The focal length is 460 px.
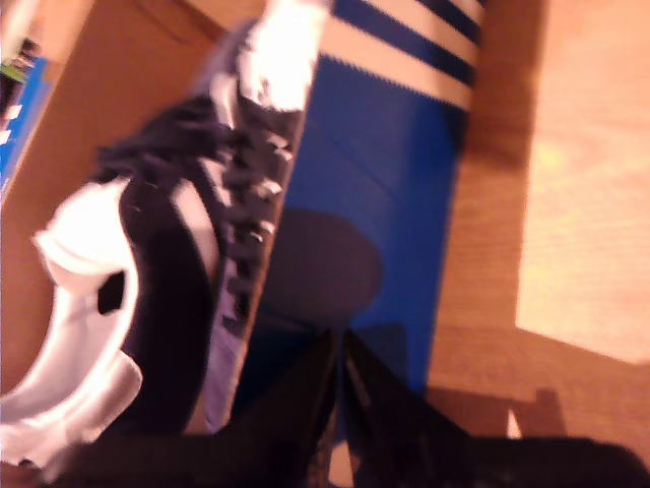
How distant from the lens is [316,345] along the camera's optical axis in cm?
11.8

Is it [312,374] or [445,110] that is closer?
[312,374]

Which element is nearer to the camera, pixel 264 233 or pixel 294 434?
pixel 294 434

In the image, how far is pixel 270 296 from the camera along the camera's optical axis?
126 millimetres

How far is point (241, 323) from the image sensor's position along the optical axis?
0.398 feet

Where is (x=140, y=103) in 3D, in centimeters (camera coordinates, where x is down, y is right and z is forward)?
(-8.9, -12.0, 29.2)

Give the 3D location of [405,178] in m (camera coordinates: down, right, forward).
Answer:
(-0.026, 0.029, 0.182)

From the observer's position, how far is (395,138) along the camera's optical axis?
175 mm

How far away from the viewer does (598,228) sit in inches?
7.17

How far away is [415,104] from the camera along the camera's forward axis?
0.187 metres

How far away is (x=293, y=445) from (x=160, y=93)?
0.287 m

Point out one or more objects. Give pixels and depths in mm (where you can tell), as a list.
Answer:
- dark shoe [172,264]
- blue box wall [376,192]: 166 mm

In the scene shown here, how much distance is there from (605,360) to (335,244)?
10.6 cm

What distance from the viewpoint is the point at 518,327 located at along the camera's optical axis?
0.607 ft

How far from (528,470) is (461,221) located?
0.560 feet

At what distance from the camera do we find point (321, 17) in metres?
0.141

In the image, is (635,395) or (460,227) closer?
(635,395)

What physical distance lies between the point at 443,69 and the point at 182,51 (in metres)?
0.196
